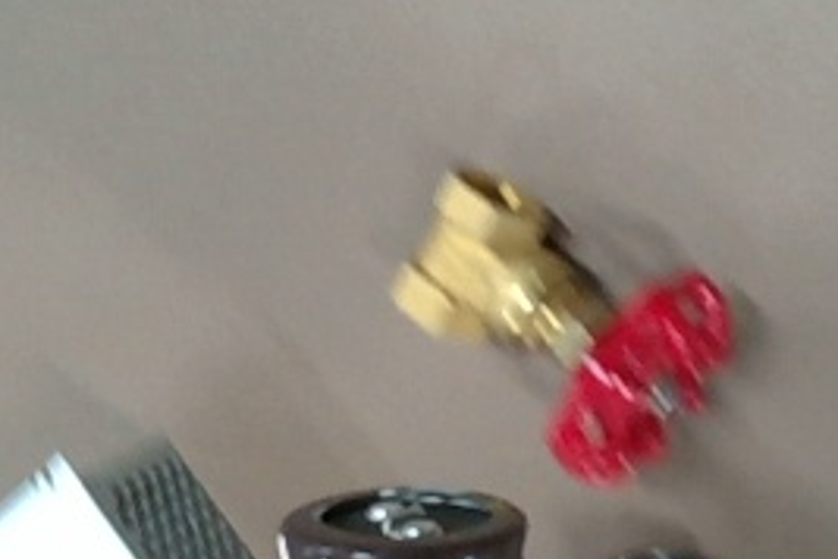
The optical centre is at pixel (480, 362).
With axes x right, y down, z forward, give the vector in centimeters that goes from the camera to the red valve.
[3.4, 0.1, 24.8]
